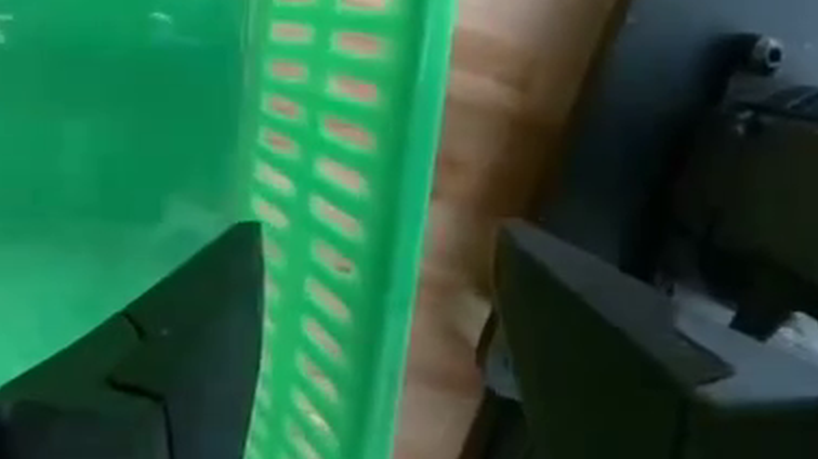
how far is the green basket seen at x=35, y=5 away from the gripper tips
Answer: 3.2 in in a straight line.
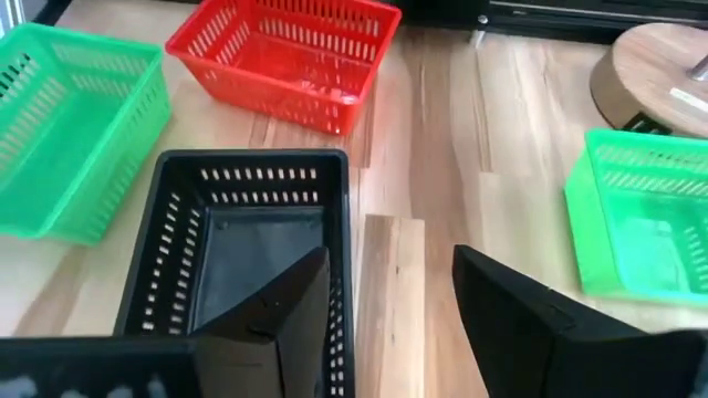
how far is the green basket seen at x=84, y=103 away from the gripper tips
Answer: 11.9 in in a straight line.
